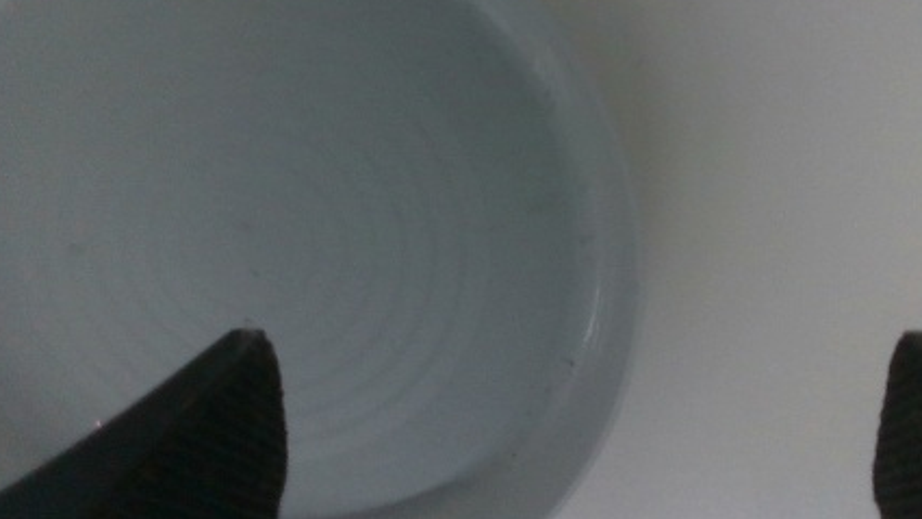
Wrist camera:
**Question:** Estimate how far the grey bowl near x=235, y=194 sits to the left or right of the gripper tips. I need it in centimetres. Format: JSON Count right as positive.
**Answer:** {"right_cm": -7.7}

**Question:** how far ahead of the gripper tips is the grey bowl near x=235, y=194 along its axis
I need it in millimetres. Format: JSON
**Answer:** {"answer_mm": 117}

